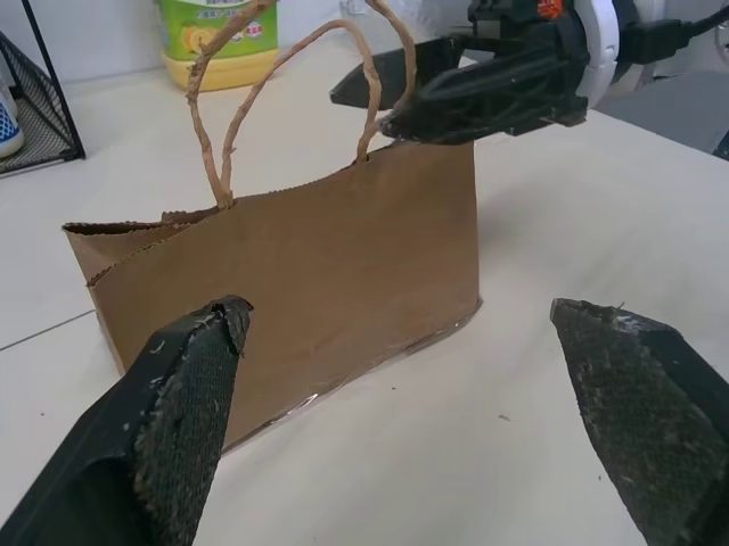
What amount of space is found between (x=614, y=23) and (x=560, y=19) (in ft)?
0.071

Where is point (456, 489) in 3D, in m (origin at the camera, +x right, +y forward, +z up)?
(0.046, 0.222, -0.107)

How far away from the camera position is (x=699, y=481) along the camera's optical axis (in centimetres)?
6.0

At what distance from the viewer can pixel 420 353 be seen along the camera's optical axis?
28.2cm

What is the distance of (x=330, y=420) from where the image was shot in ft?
0.806

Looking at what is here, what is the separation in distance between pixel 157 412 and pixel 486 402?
22.9 cm

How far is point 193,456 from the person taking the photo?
2.84 inches

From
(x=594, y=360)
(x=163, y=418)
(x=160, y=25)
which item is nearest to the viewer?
(x=163, y=418)

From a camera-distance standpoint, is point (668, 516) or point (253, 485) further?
point (253, 485)

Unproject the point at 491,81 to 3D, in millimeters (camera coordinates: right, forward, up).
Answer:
(46, 162, 70)

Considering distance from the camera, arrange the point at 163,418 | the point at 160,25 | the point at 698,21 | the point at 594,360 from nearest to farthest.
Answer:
the point at 163,418
the point at 594,360
the point at 698,21
the point at 160,25

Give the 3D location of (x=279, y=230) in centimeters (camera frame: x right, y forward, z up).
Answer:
(-3.6, 18.9, 1.9)

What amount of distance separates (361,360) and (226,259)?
0.111 metres

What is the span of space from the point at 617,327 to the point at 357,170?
0.142 meters

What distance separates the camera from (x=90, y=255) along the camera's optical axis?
0.163m

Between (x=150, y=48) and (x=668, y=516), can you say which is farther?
(x=150, y=48)

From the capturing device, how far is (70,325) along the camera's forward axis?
0.916ft

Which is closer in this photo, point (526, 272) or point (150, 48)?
point (526, 272)

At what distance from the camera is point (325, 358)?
241 millimetres

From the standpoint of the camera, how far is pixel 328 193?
197mm

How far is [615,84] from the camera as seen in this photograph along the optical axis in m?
0.219

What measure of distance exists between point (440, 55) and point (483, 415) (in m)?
0.196

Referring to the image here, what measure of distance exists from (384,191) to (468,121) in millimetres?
59
